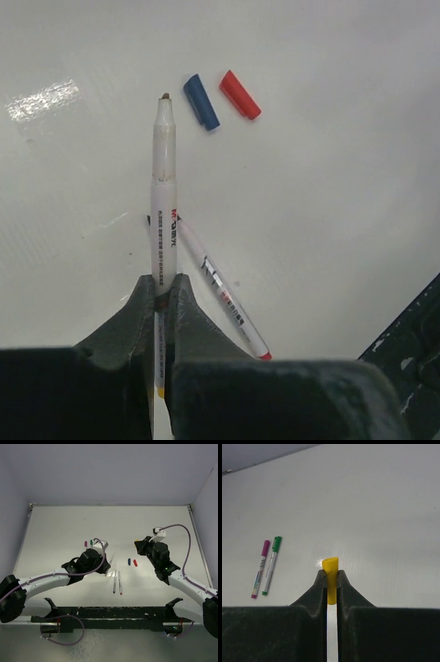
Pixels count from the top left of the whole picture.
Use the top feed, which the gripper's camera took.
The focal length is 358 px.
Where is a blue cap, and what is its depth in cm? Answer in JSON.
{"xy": [202, 101], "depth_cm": 26.5}
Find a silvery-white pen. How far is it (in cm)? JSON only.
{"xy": [162, 183], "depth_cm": 13.0}
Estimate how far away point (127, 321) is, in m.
0.095
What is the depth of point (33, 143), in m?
0.226
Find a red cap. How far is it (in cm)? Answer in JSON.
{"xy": [240, 95], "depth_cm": 27.9}
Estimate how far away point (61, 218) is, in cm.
22.9
